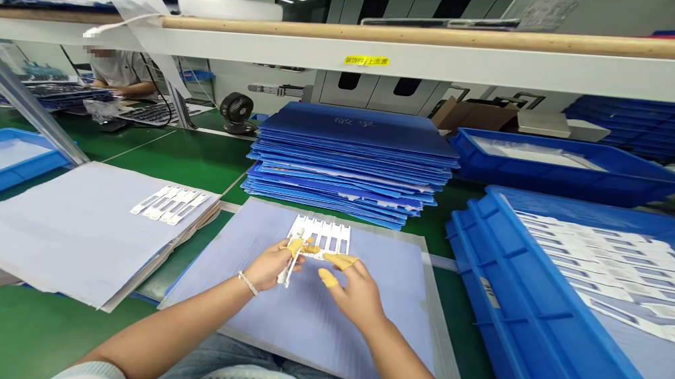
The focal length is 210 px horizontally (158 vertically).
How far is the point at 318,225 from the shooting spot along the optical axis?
57.5cm

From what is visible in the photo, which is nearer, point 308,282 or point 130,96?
point 308,282

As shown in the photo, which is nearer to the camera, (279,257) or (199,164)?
(279,257)

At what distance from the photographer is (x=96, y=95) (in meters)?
0.820

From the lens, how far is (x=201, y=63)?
2425 millimetres

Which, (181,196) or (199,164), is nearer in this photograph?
(181,196)

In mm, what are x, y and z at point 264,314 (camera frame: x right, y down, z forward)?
(-134, 306, 361)

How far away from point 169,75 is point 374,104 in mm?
1323

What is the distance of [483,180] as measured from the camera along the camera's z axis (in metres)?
1.024

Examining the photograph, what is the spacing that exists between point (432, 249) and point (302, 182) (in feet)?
3.780

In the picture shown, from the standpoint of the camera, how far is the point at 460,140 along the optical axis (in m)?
1.143

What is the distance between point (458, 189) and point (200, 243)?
4.629ft

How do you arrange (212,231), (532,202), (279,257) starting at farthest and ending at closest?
1. (532,202)
2. (212,231)
3. (279,257)

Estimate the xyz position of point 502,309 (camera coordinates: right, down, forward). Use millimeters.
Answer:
(269, 276, 459)

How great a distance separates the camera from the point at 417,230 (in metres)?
1.525

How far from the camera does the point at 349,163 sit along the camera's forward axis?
58.3 centimetres

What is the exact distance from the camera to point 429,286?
537 mm

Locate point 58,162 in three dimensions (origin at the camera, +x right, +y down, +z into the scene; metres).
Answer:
(-0.945, -0.124, 0.476)

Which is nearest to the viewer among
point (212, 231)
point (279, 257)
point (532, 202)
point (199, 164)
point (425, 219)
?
point (279, 257)

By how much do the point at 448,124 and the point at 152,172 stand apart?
1.594 meters

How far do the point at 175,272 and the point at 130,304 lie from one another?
829mm

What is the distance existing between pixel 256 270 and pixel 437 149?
534 millimetres

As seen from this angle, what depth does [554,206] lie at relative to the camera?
0.696 meters
